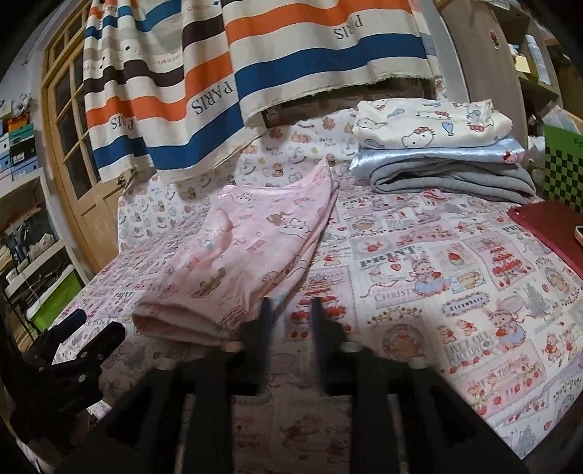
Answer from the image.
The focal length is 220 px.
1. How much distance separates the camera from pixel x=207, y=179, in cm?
56.1 cm
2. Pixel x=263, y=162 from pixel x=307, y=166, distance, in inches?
4.2 in
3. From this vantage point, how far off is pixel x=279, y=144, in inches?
19.6 in
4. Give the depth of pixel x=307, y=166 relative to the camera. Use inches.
20.6 in
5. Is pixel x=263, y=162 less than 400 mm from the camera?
no
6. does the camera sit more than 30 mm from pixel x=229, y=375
yes
